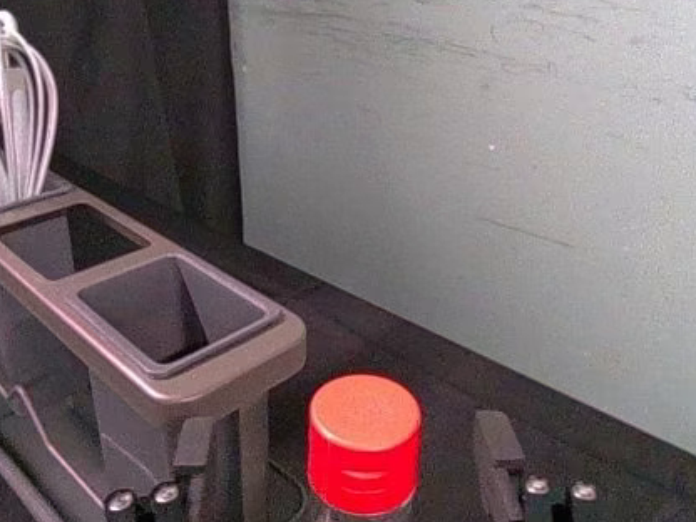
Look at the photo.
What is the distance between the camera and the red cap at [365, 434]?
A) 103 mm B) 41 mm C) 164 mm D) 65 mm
C
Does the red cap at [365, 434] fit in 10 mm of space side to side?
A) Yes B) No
B
